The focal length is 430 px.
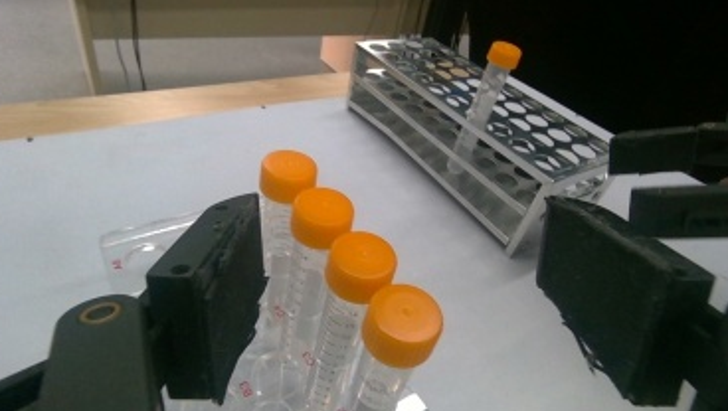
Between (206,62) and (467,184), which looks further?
(206,62)

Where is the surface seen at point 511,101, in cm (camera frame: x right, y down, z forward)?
(12.9, -9.1, 37.9)

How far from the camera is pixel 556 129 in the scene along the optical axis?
0.344 meters

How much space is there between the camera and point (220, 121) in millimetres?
406

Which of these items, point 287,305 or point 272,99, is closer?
point 287,305

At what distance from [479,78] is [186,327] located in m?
0.393

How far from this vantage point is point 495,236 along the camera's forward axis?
343mm

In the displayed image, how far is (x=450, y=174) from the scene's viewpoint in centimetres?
37.1

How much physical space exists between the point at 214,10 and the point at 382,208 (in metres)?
1.420

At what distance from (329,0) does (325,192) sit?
1688 mm

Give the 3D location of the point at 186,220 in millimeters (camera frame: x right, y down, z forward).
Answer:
(-80, 7, 193)

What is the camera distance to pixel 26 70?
1.824m

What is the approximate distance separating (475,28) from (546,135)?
52.83 inches

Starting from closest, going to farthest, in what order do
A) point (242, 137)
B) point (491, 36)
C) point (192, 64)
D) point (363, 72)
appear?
1. point (242, 137)
2. point (363, 72)
3. point (491, 36)
4. point (192, 64)

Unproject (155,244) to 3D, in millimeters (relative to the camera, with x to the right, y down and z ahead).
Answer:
(-89, 17, 181)

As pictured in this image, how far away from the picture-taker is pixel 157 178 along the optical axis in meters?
0.324

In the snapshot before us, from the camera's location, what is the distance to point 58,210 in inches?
11.06

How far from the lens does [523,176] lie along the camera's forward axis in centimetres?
32.0

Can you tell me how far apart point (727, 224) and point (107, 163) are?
381 millimetres

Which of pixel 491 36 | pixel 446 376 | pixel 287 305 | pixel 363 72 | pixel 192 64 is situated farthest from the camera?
pixel 192 64

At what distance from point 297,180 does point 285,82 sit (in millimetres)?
429

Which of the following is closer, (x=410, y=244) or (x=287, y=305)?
(x=287, y=305)

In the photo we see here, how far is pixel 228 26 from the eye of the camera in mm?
1538
